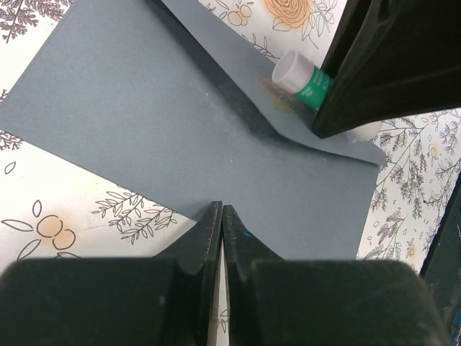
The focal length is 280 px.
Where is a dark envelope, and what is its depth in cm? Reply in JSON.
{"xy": [120, 95], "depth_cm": 13.4}
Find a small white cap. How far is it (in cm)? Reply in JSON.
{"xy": [293, 70], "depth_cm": 14.3}
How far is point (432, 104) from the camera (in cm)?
13.2
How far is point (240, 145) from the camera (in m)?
0.16
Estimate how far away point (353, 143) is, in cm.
19.9
